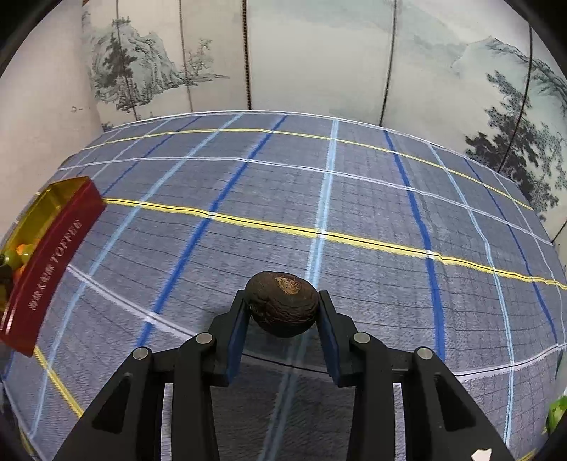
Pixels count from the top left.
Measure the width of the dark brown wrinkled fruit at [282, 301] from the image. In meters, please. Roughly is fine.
About 0.04 meters.
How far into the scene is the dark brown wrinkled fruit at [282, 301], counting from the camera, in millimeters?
101 millimeters, roughly.
